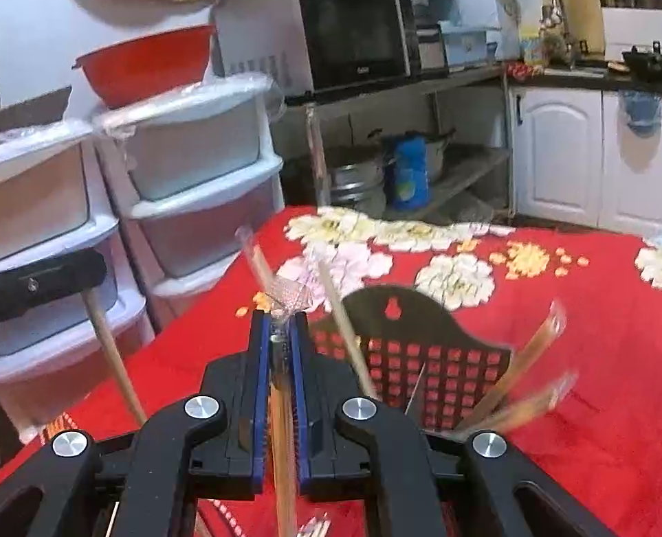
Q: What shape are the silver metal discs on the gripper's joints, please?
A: Round
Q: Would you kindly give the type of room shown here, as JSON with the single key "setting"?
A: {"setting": "kitchen"}
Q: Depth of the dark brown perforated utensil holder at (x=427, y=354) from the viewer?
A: ~11.7 inches
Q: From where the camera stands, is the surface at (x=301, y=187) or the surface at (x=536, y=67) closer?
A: The surface at (x=301, y=187)
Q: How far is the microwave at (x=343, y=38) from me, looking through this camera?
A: ~34.4 inches
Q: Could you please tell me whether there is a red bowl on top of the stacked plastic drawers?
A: Yes, there is.
